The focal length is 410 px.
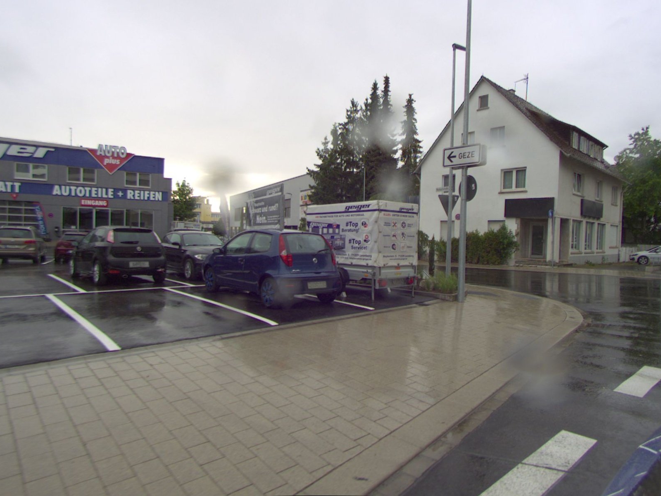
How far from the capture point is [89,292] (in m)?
8.61

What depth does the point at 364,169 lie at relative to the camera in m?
37.3

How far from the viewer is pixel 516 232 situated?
2577 cm

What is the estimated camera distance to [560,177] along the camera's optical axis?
23.9m

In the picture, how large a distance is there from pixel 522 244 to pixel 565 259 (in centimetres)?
247

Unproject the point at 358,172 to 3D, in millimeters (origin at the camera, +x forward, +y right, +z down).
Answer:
(40448, 2724, -7184)

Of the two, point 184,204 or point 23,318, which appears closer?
point 23,318

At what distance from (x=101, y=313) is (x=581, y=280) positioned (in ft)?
93.7

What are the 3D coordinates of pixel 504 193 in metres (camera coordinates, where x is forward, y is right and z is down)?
(26.31, 11.05, -3.33)

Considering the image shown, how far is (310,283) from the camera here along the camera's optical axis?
7662 millimetres

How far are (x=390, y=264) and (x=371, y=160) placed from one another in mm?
28722

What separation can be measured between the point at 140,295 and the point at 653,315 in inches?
428

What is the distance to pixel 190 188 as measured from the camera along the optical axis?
62.2 m

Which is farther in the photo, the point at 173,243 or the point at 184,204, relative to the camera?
the point at 184,204

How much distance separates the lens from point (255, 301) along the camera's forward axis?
824 cm

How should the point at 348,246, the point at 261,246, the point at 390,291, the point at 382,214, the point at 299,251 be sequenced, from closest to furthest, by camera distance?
the point at 299,251 → the point at 261,246 → the point at 382,214 → the point at 348,246 → the point at 390,291

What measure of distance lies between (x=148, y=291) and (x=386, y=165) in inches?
1153

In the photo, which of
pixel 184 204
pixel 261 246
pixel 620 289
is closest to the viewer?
pixel 261 246

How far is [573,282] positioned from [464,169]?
961cm

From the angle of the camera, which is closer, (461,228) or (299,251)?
(299,251)

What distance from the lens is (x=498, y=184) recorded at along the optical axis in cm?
2659

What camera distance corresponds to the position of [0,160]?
1423 inches

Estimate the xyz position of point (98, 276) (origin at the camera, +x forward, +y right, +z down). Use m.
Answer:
(9.95, -5.68, 0.68)
